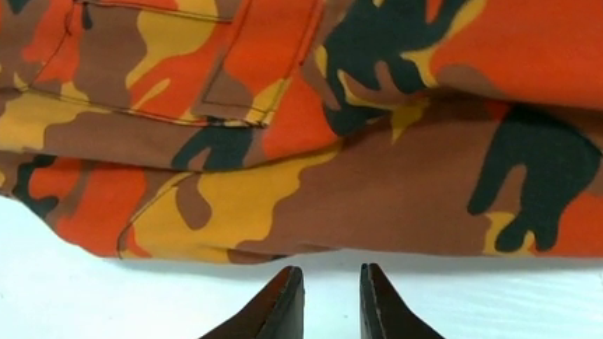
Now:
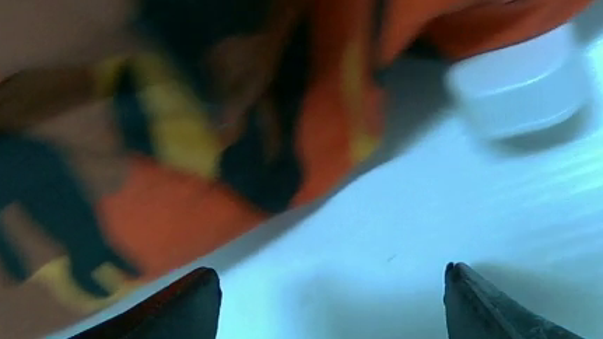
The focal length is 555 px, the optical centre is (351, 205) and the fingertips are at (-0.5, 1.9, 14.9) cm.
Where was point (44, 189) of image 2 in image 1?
[557, 170]
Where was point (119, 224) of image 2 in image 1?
[572, 214]
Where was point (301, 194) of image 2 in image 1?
out of view
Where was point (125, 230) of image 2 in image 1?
[570, 219]
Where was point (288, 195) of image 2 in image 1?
out of view
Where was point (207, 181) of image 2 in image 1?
out of view
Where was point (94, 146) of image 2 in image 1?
out of view
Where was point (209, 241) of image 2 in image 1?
[599, 251]
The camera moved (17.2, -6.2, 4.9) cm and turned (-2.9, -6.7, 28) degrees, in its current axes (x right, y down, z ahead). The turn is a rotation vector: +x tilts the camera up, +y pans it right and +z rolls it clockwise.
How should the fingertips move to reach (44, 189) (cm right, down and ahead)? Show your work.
In image 1: (557, 170)
Lens distortion: small
Corrected for the turn = (557, 170) rotated by (2.9, 6.7, -28) degrees = (583, 26)
Shift in x = 583 - 44 = 539 px
Pixels from centre = 583 - 351 = 232 px
Depth = (focal length × move right - pixels from centre × move ahead) / shift = (555 × 17.2 - 232 × 4.9) / 539 = (9546 - 1136.8) / 539 = 8409.2 / 539 = 15.6 cm
Right of the camera = (x - centre x) × depth / focal length = (44 - 351) × 15.6 / 555 = -8.6 cm
Down from the camera = (y - centre y) × depth / focal length = (189 - 205) × 15.6 / 555 = -0.4 cm
Offset = (right, down, depth) - fingertips = (-8.6, -0.4, 15.6) - (-0.5, 1.9, 14.9) = (-8.1, -2.3, 0.7) cm
Would closing now pinch that exact spot? no
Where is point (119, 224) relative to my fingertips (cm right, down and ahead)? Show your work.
In image 1: (572, 214)
Lens distortion: small
Corrected for the turn = (572, 214) rotated by (2.9, 6.7, -28) degrees = (620, 59)
Shift in x = 620 - 119 = 501 px
Pixels from centre = 620 - 351 = 269 px
Depth = (focal length × move right - pixels from centre × move ahead) / shift = (555 × 17.2 - 269 × 4.9) / 501 = (9546 - 1318.1) / 501 = 8227.9 / 501 = 16.4 cm
Right of the camera = (x - centre x) × depth / focal length = (119 - 351) × 16.4 / 555 = -6.9 cm
Down from the camera = (y - centre y) × depth / focal length = (224 - 205) × 16.4 / 555 = 0.6 cm
Offset = (right, down, depth) - fingertips = (-6.9, 0.6, 16.4) - (-0.5, 1.9, 14.9) = (-6.4, -1.3, 1.5) cm
Would closing now pinch that exact spot? no
